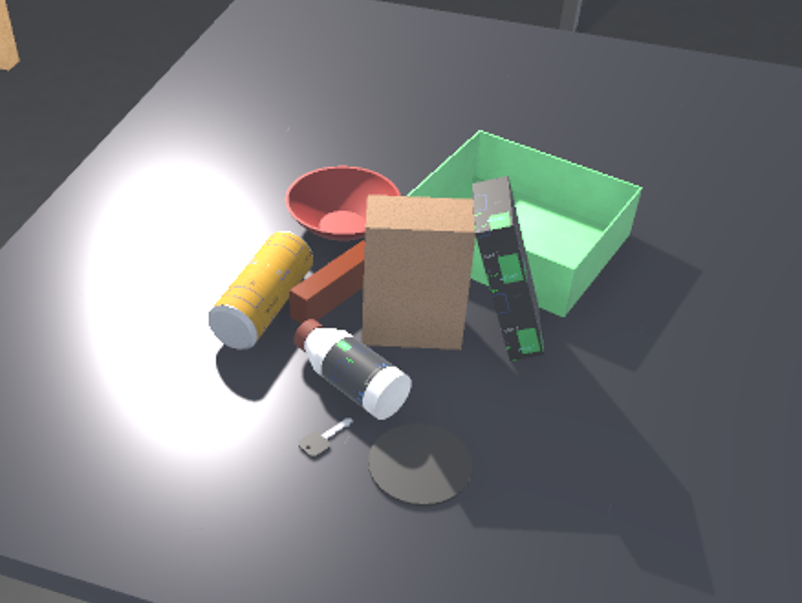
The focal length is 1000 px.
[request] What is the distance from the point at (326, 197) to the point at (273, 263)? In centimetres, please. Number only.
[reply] 17.5
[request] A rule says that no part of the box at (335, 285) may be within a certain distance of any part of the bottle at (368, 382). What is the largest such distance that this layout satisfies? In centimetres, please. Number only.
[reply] 2.4
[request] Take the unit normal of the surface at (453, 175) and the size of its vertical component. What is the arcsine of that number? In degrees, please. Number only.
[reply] 0
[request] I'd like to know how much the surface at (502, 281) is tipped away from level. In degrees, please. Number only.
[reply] 90
